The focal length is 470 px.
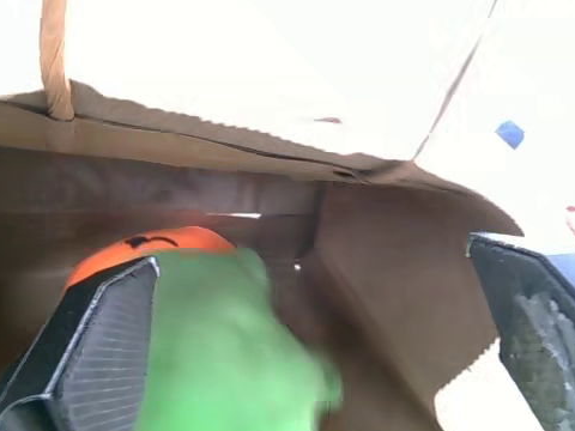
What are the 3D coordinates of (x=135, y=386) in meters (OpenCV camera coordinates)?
(-0.028, 0.031, 0.085)

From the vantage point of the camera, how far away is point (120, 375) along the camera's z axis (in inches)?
3.09

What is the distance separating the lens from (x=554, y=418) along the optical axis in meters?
0.076

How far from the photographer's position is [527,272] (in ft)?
0.277

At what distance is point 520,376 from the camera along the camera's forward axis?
86mm

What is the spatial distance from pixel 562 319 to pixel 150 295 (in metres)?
0.077

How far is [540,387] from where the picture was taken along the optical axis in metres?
0.080

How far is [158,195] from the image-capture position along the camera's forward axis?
258mm

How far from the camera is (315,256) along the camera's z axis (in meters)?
0.301

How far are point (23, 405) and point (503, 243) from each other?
8.8 centimetres

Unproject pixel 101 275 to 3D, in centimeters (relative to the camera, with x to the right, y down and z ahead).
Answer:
(-3.4, 1.1, 8.5)

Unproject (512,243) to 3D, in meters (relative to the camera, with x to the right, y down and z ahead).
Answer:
(0.044, 0.006, 0.094)

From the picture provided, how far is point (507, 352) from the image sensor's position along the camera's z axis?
0.297ft

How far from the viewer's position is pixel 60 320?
0.071m
